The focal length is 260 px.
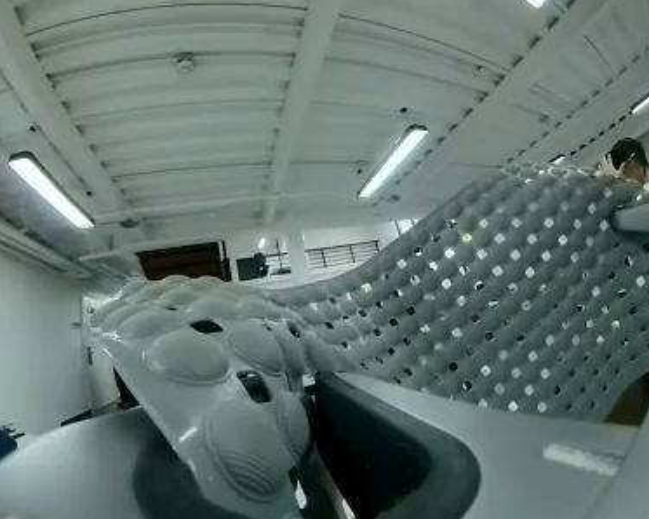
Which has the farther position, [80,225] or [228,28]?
[80,225]

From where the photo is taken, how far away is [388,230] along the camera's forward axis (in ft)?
15.09

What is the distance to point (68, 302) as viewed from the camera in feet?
8.97

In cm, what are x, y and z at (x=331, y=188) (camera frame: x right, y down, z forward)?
(9.5, -90.7, 331.4)

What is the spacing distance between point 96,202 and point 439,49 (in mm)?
3229

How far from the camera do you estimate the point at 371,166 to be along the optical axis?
294.9cm

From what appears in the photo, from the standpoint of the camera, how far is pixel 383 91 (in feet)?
5.98

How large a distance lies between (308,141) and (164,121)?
1236 mm

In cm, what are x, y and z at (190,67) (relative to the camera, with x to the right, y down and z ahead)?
(-76.0, -110.6, 118.4)

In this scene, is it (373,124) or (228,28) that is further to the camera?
(373,124)

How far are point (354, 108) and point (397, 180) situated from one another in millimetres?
1758

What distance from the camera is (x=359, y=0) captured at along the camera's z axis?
42.40 inches

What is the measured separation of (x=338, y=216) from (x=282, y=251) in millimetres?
969

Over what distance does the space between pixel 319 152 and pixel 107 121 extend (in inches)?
72.18

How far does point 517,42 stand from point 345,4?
4.985 ft

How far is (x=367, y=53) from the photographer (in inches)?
57.12

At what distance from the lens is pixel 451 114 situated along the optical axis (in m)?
2.27

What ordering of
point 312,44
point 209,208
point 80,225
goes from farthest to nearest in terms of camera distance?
point 209,208 → point 80,225 → point 312,44

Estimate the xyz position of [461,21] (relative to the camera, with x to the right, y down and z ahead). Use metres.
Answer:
(0.954, -1.565, 1.276)

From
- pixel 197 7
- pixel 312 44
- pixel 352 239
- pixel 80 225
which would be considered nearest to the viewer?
pixel 197 7

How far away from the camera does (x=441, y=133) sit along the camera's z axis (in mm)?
2572

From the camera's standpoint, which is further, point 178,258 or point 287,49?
point 178,258

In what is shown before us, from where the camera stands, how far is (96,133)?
138.2 centimetres
